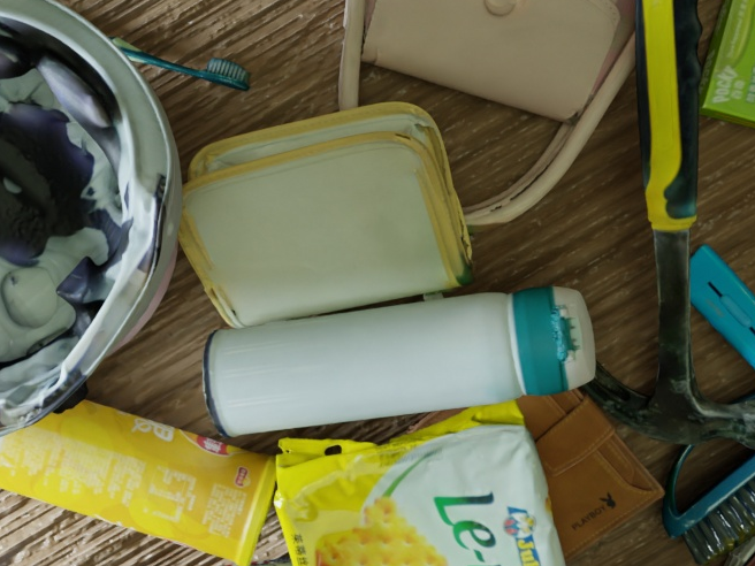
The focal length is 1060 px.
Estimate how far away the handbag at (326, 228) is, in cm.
65.6
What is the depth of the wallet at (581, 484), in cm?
67.5
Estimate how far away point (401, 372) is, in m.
0.59
